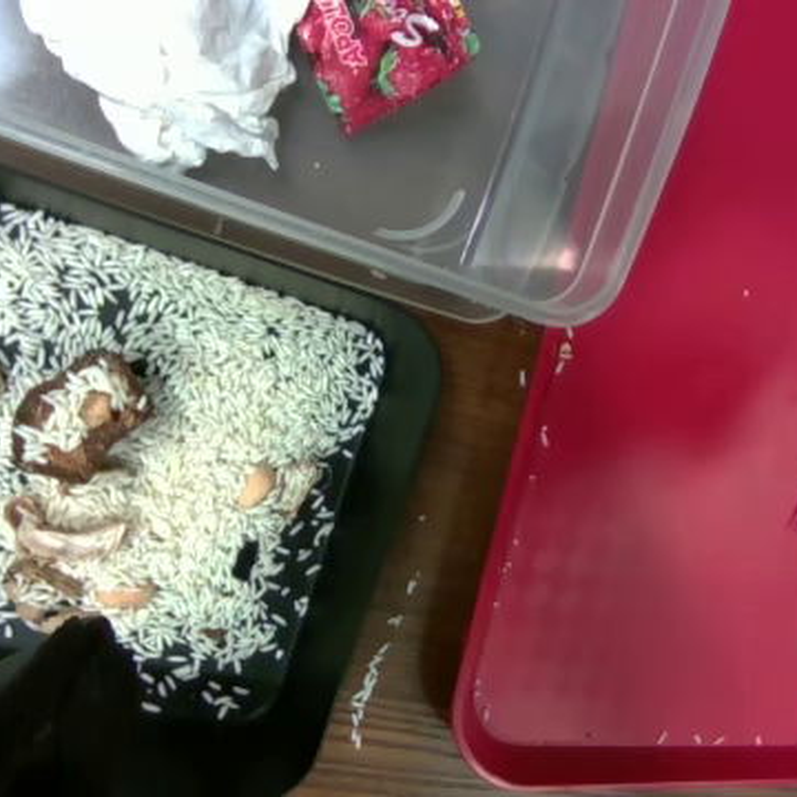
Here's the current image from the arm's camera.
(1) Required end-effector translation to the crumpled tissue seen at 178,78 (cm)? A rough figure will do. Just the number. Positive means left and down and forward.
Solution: [9, -7, 16]
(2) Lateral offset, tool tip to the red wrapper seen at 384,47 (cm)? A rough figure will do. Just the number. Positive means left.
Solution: 3
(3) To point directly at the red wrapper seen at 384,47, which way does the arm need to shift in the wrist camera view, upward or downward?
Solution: up
